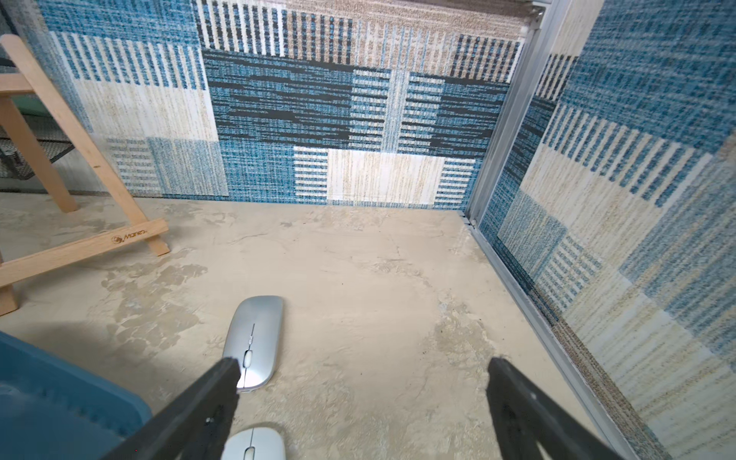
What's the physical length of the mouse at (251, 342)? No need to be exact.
About 11 cm, I think.

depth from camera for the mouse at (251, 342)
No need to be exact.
Maybe 29 cm.

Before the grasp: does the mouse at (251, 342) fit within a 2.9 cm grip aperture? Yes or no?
no

